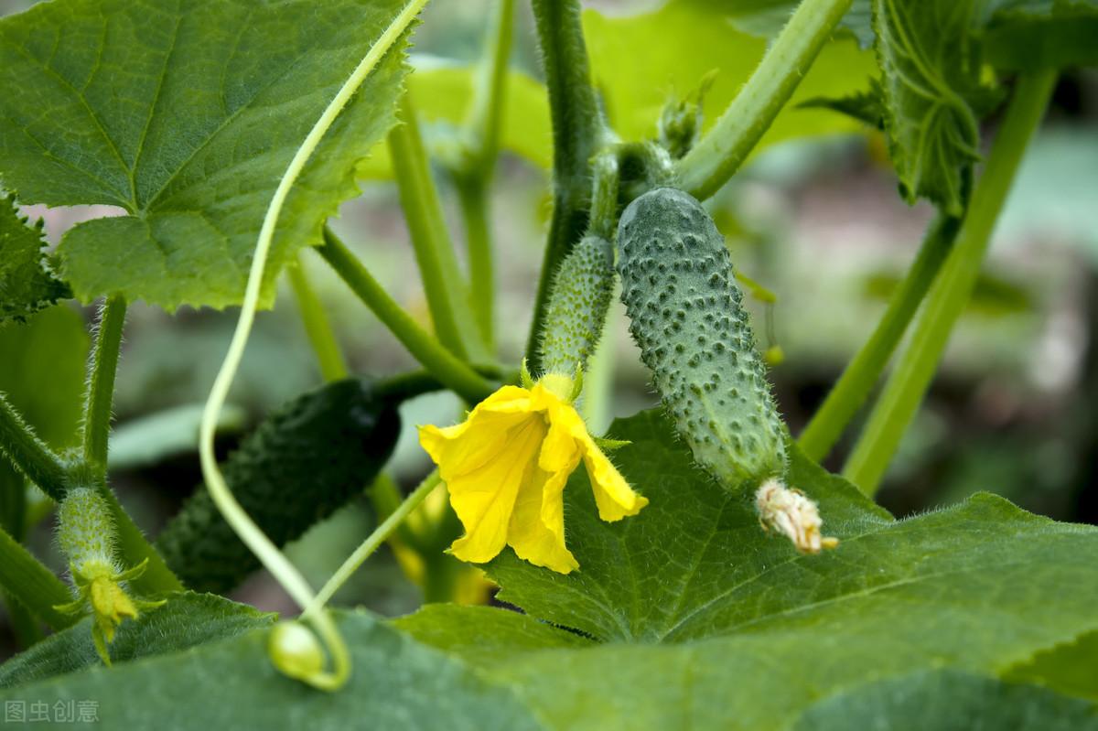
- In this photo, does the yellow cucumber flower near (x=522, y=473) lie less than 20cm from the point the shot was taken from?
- no
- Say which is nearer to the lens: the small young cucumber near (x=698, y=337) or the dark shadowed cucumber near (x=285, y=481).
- the small young cucumber
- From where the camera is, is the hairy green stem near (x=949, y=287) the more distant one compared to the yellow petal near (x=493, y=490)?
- yes
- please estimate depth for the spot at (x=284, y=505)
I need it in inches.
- approximately 19.5in
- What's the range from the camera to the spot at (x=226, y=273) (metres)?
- approximately 0.363m
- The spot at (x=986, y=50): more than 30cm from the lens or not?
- yes
